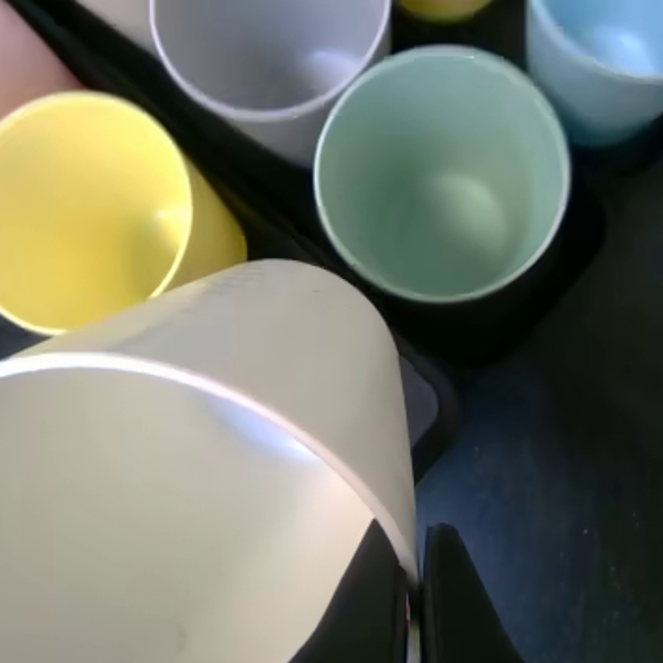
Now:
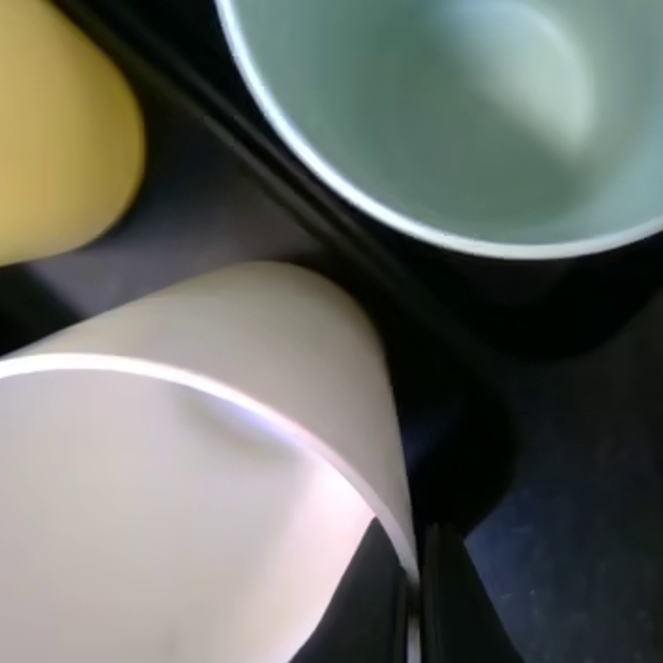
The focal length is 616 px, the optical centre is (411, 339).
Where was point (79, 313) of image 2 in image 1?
hidden
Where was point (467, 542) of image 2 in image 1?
[442, 502]
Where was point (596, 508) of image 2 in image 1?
[526, 478]
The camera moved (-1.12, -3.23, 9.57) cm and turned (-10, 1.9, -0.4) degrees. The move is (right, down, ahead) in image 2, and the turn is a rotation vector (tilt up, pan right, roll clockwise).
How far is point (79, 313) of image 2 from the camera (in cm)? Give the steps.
In image 1: hidden, so can't triangulate
Estimated depth ≈ 15.8 cm
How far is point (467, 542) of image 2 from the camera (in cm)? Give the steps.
In image 1: (442, 502)
Lens distortion: small
Without the rotation = (442, 502) rotated by (10, -1.9, 0.4) degrees = (420, 391)
Parallax in y = 391 - 542 = -151 px
Pixels from centre = 391 - 339 = 52 px
Depth = (focal length × move down - pixels from centre × move ahead) / parallax = (616 × (-3.23) - 52 × 9.57) / (-151) = (-1989.68 - 497.64) / (-151) = -2487.32 / (-151) = 16.5 cm
